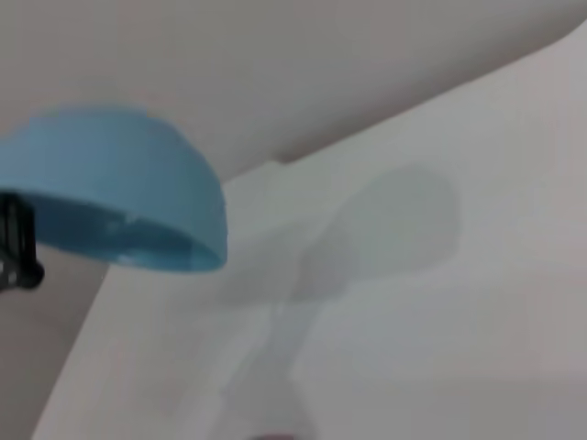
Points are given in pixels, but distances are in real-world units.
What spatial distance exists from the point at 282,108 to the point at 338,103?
0.198ft

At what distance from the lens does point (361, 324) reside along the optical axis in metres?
0.415

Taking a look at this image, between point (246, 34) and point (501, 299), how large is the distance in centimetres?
32.1

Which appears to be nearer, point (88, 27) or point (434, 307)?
point (434, 307)

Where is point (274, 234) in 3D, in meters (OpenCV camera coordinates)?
(-0.026, 0.013, 0.574)

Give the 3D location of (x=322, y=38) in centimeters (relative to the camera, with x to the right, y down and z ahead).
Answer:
(2.0, -16.3, 49.8)

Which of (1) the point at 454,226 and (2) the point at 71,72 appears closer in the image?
(1) the point at 454,226

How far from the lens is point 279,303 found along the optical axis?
504 mm

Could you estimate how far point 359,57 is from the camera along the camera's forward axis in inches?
20.02

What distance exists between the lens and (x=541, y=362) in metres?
0.308

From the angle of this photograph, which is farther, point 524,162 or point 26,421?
point 26,421

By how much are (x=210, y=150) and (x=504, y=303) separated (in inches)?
16.39

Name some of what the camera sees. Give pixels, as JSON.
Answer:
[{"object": "bowl", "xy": [119, 183]}]

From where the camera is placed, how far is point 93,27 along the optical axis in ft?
1.709

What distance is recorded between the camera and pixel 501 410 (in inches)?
12.23

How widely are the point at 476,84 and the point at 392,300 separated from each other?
0.657 ft

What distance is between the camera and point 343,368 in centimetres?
40.6

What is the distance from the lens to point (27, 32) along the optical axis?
0.537 metres
